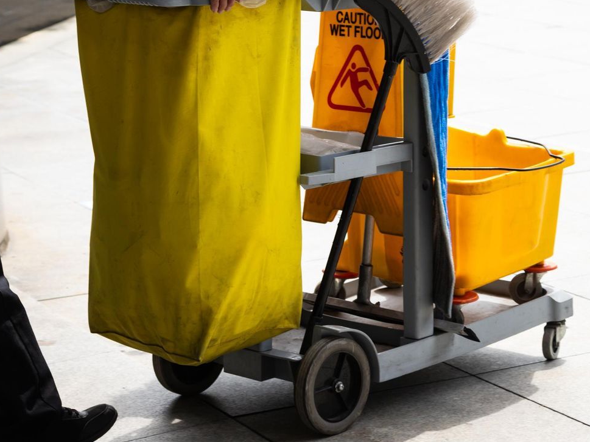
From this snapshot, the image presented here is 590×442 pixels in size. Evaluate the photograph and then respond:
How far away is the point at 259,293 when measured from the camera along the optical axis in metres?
3.56

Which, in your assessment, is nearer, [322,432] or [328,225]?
[322,432]

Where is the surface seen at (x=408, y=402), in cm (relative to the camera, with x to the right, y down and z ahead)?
(32, 51, 397)

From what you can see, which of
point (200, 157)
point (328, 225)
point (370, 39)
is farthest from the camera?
point (328, 225)

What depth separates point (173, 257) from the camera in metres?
3.47

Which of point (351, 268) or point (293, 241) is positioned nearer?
point (293, 241)

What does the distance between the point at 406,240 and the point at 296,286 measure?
14.0 inches

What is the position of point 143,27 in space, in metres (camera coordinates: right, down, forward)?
(-0.37, -0.47, 3.36)

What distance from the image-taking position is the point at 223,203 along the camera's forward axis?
135 inches

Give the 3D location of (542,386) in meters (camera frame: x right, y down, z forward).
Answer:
(0.71, 0.48, 4.05)

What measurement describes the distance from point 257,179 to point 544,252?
1.14 metres

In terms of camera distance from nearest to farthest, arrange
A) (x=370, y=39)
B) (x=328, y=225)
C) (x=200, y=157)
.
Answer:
(x=200, y=157), (x=370, y=39), (x=328, y=225)

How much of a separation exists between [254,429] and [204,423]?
0.50ft

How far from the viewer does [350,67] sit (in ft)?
13.2

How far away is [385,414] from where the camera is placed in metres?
3.89

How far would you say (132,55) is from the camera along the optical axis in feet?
11.2

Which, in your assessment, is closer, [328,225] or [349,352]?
[349,352]

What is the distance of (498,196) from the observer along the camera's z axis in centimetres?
397

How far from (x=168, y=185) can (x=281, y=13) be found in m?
0.51

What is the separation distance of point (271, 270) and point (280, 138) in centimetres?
34

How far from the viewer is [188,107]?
10.9 ft

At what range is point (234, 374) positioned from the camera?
3.97 m

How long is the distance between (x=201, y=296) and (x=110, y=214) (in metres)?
0.36
